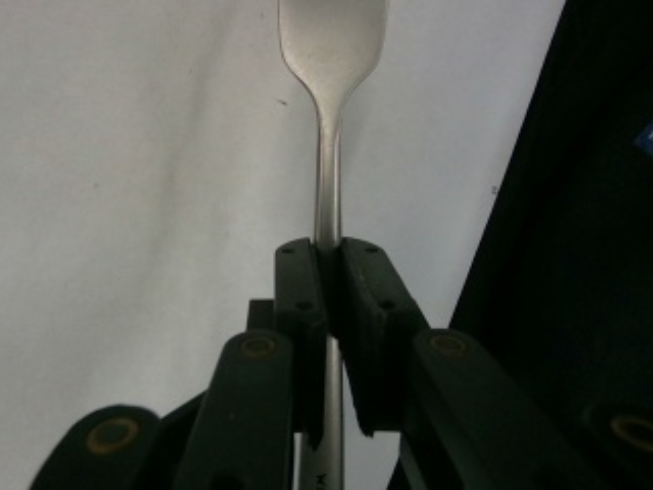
(1) is the spot at pixel column 390, row 103 behind the spot at pixel column 23, row 72 depth-wise
Solution: yes
(2) Tell me how far into the scene the spot at pixel column 149, row 223 sits, measured from the camera. Answer in mm.
Solution: Roughly 150 mm.
(3) Find the depth of the spot at pixel column 88, row 358. Answer in mm.
Solution: The spot at pixel column 88, row 358 sits about 149 mm away.
(4) Which is the more faraway one, the spot at pixel column 603, row 233 or the spot at pixel column 39, row 323?
Solution: The spot at pixel column 603, row 233 sits farther back.
